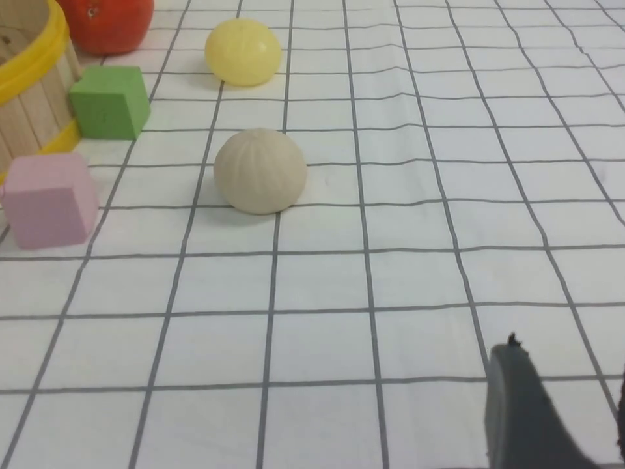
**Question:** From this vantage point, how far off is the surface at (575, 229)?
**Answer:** Around 32 centimeters

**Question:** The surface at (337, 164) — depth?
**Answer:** Around 37 centimeters

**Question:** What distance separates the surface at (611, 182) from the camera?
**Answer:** Around 35 centimeters

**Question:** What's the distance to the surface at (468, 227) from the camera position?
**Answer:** Around 32 centimeters

